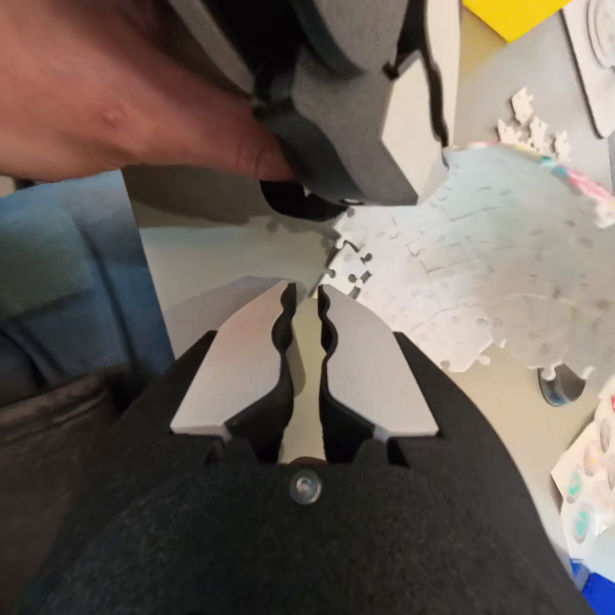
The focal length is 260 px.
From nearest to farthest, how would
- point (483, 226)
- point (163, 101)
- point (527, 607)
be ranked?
point (527, 607), point (163, 101), point (483, 226)

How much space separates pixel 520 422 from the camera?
25.5cm

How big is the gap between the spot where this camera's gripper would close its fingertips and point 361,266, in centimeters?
4.6

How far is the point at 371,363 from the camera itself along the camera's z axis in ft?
0.27

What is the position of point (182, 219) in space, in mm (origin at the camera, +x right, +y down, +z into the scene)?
(-61, -43, 125)

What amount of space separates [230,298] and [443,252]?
13.1 cm

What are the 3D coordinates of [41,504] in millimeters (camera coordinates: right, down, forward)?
(-139, 103, 135)

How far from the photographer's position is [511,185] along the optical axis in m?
0.11

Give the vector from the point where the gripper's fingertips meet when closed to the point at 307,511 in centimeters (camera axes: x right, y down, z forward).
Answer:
(0.1, 4.7, -9.7)

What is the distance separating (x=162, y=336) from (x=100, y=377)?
60mm

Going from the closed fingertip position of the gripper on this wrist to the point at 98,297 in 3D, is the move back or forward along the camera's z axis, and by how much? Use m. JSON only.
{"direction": "forward", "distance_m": 0.048}

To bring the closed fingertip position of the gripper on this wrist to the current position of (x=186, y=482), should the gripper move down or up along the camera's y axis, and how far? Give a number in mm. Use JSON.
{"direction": "down", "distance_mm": 44}

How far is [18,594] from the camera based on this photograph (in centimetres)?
12.7

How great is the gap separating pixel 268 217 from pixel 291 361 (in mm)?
83

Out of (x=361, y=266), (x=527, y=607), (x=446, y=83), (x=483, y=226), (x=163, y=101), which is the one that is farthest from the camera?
(x=361, y=266)

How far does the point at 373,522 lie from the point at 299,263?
0.13m

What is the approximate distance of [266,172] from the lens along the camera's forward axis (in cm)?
8.6

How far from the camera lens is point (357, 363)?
0.266ft

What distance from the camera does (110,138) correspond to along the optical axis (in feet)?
0.22

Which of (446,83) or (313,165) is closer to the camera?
(313,165)

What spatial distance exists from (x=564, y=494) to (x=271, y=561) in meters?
0.42

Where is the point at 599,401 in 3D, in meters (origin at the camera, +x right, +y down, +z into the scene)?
(0.381, 0.123, 0.338)

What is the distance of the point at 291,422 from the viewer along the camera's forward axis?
0.15 meters

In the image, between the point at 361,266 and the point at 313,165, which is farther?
the point at 361,266

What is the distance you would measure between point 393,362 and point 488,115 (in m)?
0.28

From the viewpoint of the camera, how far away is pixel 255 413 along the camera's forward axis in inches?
2.60
